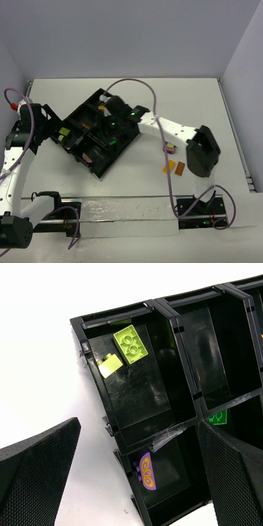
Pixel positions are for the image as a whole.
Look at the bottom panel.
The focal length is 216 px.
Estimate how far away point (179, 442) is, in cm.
36.5
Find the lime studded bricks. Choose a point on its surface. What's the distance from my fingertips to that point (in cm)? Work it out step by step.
Where the fingertips would meet: at (138, 422), depth ≈ 14.9 cm
Lime studded bricks: at (131, 346), depth ≈ 30.7 cm
Forward = object depth − fingertip depth = 30.7 − 14.9 = 15.8 cm
Right of the fingertips ≈ -1.6 cm
Down from the fingertips ≈ -9.0 cm
Distance = √(forward² + right² + down²) = √(15.8² + (-1.6)² + (-9.0)²) = 18.3 cm
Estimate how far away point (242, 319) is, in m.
0.316
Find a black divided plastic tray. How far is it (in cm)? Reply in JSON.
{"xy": [186, 368], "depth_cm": 27.7}
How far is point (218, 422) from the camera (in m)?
0.374
